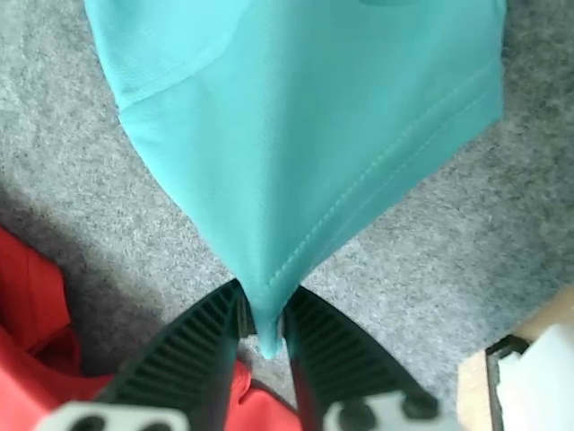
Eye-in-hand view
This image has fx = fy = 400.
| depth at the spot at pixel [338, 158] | 14.2cm |
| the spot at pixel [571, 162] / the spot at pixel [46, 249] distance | 26.1cm |
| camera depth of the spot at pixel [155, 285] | 22.2cm |
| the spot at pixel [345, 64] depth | 14.0cm |
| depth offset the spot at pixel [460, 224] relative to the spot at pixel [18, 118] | -3.0cm |
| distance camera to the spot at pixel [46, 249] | 22.9cm |
